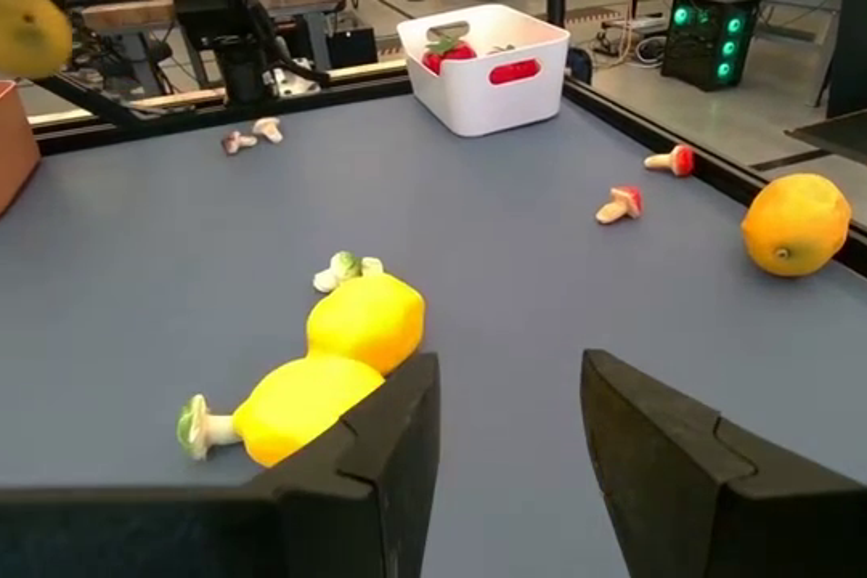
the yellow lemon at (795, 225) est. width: 61 millimeters
